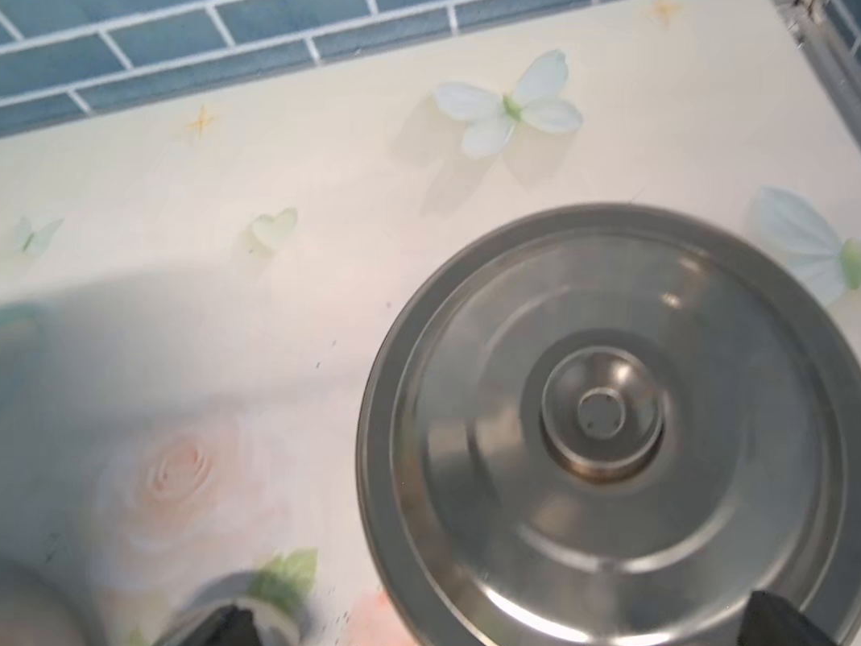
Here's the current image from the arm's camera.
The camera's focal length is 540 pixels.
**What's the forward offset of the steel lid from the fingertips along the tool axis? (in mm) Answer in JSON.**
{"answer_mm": 153}

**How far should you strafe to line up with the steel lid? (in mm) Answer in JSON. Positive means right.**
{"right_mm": 68}

